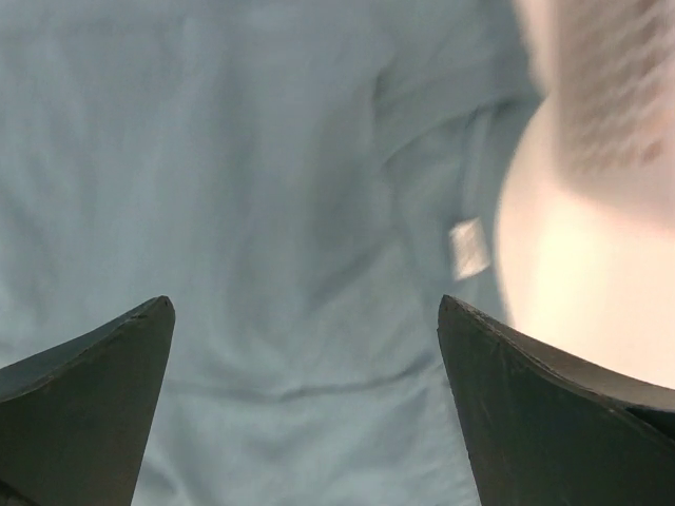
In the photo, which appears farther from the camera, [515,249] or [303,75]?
[515,249]

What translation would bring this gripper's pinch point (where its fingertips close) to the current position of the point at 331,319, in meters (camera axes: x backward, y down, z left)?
(-0.084, 0.016, -0.007)

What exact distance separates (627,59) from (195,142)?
0.584 ft

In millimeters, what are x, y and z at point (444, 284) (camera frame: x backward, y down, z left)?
(-244, 16, -56)

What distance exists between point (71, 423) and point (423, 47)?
0.726 feet

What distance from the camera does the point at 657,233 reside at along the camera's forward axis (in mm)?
270

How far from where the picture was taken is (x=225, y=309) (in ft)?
0.723

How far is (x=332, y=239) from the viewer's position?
0.751ft

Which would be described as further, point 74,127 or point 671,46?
point 74,127

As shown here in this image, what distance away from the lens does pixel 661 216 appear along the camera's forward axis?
6.13 inches

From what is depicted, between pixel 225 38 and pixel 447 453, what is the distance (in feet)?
0.799

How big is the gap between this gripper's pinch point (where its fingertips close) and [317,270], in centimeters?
8.0

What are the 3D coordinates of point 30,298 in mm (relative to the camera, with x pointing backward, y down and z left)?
(-200, 21, 142)

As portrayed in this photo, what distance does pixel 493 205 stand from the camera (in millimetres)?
246

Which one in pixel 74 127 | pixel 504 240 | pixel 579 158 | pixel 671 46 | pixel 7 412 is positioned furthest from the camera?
pixel 504 240

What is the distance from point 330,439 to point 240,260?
105 mm

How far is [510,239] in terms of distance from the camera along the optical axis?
0.250 m

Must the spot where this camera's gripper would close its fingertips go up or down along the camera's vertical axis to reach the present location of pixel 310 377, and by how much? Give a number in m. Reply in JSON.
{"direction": "down", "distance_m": 0.046}

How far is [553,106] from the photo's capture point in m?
0.241

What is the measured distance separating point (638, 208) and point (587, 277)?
0.102 metres

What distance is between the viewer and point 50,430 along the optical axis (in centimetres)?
7.6

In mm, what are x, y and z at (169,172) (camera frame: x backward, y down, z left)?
(-209, -38, 79)

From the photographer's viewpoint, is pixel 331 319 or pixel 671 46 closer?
pixel 671 46

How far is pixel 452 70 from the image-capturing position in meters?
0.235

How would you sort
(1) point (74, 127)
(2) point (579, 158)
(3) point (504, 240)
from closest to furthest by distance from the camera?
1. (1) point (74, 127)
2. (2) point (579, 158)
3. (3) point (504, 240)

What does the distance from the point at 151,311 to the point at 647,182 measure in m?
0.168

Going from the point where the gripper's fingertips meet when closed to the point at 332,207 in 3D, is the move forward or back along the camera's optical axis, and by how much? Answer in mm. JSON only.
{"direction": "forward", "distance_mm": 79}
